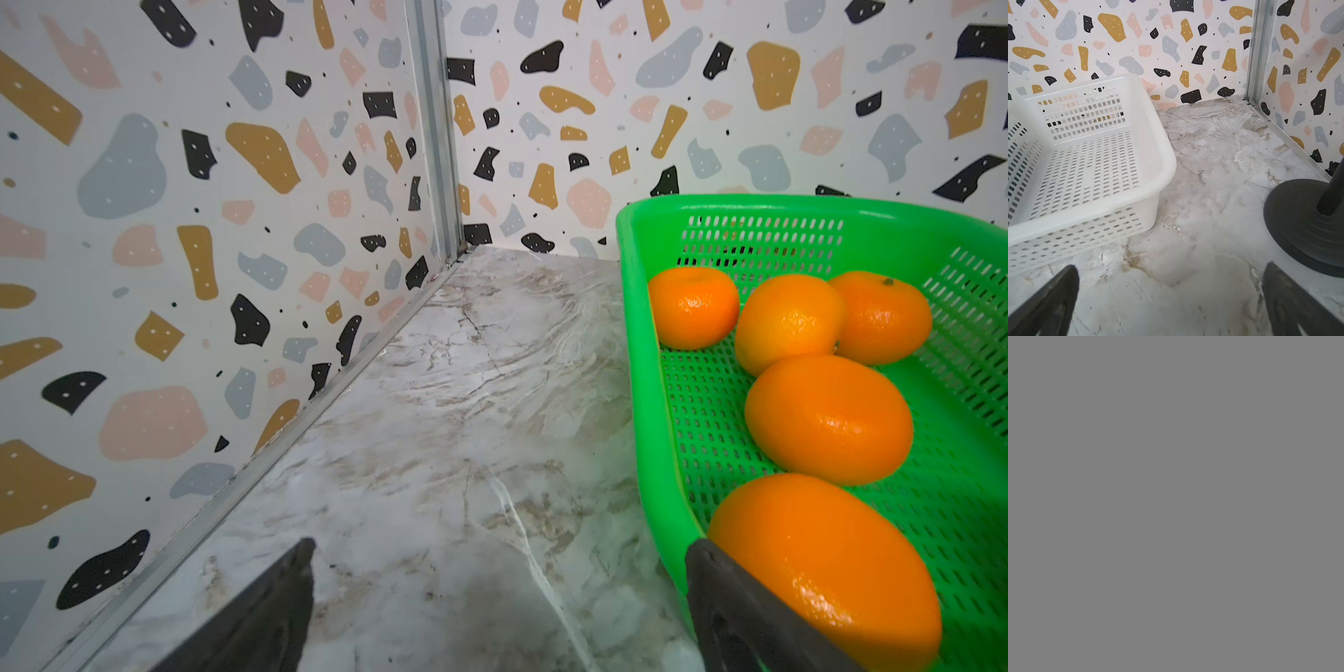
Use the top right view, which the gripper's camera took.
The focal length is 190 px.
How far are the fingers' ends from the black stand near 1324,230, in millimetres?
about 194 mm
